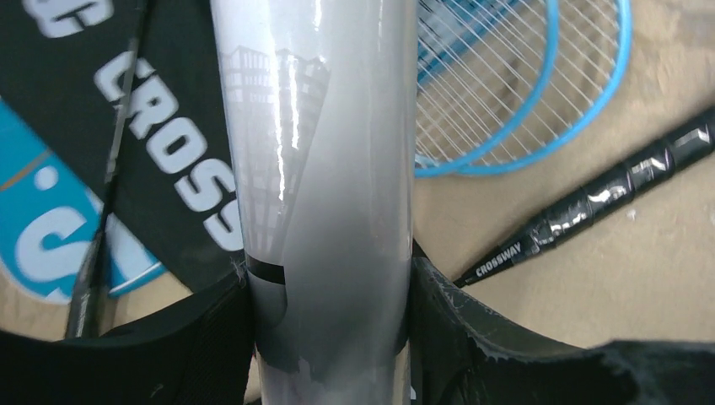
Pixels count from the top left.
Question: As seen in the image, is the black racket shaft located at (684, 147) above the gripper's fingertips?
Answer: yes

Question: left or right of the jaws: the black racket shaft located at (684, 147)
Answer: right

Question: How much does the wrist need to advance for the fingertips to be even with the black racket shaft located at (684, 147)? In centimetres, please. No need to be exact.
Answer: about 8 cm

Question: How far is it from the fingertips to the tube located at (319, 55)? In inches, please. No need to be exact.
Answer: about 3 in

